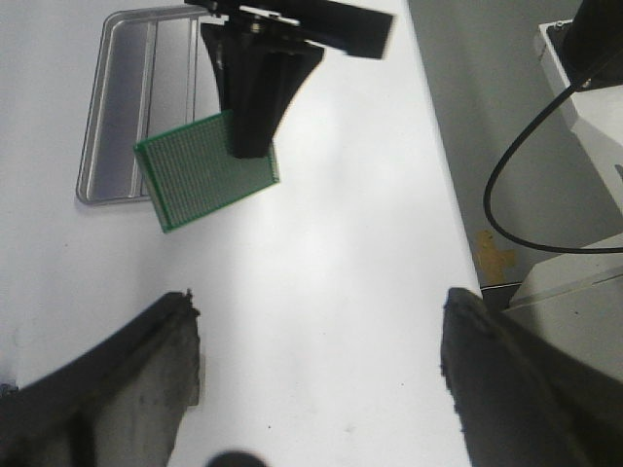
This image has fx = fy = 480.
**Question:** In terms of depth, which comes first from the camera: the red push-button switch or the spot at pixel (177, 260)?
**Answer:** not in view

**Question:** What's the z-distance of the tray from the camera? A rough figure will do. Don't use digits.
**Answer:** fifty centimetres

